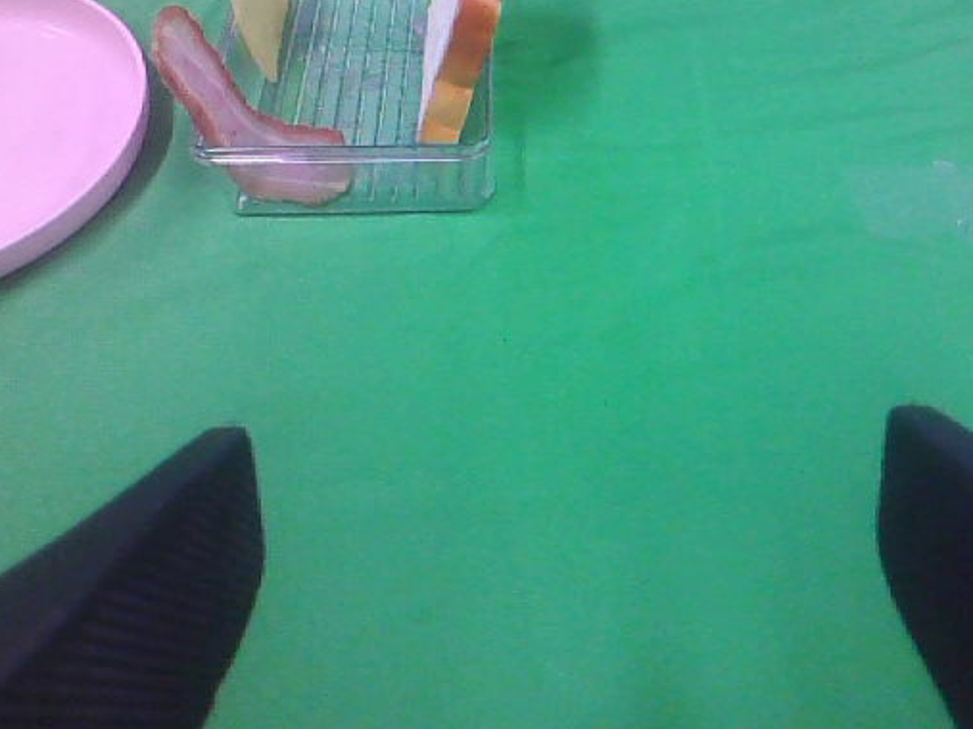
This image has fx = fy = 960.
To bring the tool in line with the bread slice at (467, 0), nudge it left.
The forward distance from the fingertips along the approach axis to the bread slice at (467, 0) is 326 mm.
